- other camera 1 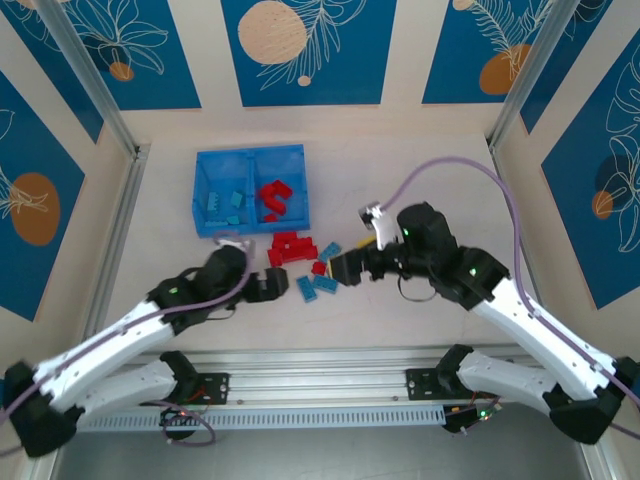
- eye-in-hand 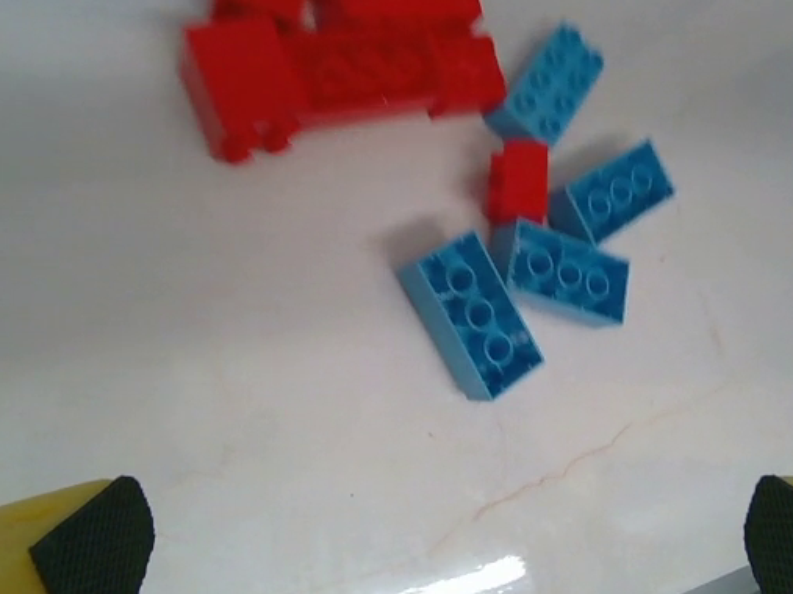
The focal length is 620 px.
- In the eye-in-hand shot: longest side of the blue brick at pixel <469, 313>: 63 mm
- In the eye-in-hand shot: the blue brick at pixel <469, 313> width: 37 mm
